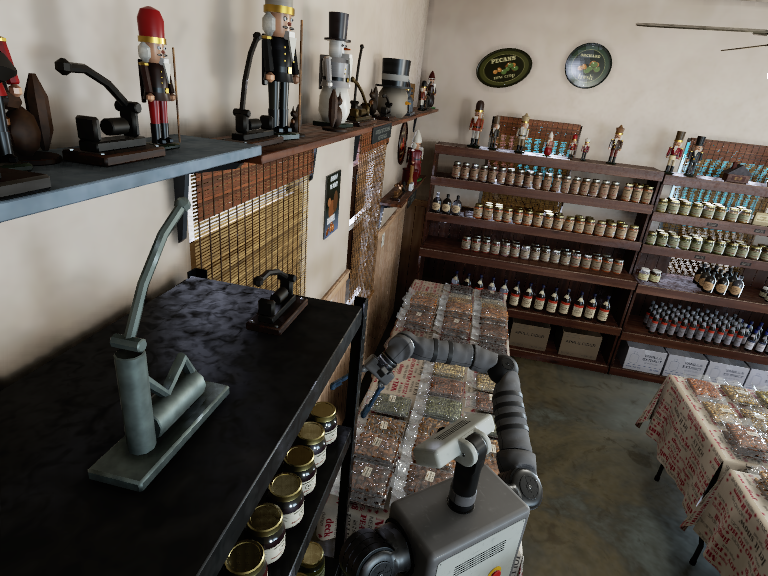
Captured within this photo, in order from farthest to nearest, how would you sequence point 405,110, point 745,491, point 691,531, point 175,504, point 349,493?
point 691,531
point 405,110
point 745,491
point 349,493
point 175,504

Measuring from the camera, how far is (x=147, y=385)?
0.545 meters

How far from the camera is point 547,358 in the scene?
4.379 m

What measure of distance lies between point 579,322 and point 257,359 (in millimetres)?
3900

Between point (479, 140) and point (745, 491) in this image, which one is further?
point (479, 140)

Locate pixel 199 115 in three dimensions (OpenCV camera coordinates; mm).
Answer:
(-426, -399, 1099)

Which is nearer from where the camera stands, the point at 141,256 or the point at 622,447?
the point at 141,256

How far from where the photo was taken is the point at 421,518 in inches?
44.03

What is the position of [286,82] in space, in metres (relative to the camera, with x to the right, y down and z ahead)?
(-0.249, -0.524, 1.213)

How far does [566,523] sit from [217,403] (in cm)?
272.4

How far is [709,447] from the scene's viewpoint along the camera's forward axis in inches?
93.51

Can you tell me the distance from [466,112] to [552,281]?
1.769m

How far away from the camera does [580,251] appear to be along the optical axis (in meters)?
4.401

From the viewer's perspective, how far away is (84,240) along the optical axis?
2.726 ft

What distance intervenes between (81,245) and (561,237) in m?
3.912

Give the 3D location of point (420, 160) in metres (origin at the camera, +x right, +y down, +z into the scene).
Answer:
(0.310, -1.083, 4.039)

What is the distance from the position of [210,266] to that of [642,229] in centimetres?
383.9

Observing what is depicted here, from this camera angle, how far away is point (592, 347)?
4.322 metres

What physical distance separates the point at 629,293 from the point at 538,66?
2058 millimetres

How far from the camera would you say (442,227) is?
15.051ft

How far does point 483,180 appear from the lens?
4111 mm

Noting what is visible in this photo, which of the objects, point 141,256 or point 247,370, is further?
point 141,256

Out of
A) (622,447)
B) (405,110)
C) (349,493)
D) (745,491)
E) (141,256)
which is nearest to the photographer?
(141,256)
